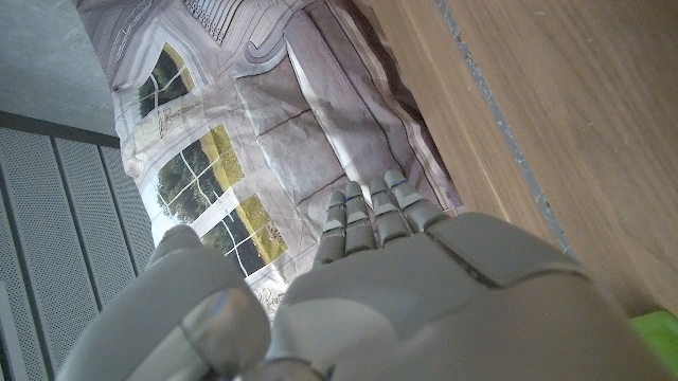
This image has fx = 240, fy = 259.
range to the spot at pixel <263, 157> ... 553 millimeters.
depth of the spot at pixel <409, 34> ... 419 millimeters.
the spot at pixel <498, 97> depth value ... 252 millimeters.
